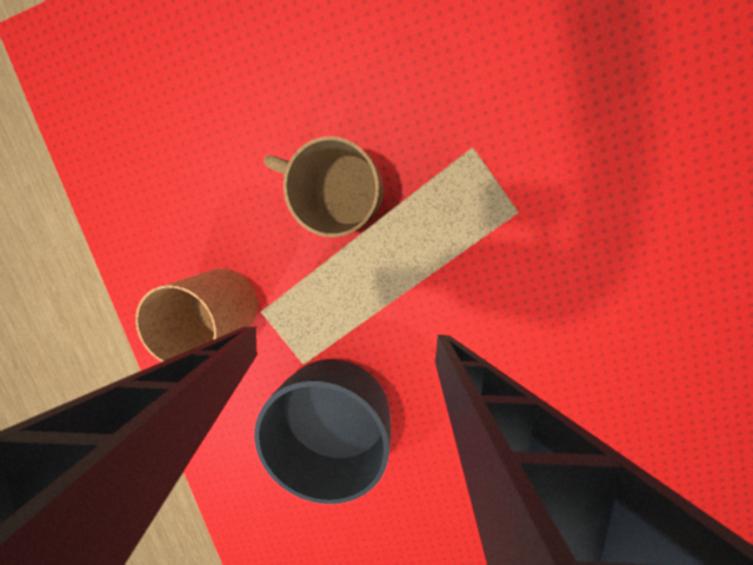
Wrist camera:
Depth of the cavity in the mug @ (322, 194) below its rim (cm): 7
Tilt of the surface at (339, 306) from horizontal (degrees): 0
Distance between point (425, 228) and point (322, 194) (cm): 14
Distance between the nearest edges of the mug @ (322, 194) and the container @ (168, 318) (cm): 10
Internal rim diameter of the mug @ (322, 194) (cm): 7
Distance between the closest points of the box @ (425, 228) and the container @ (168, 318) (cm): 5
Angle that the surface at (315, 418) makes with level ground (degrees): 0
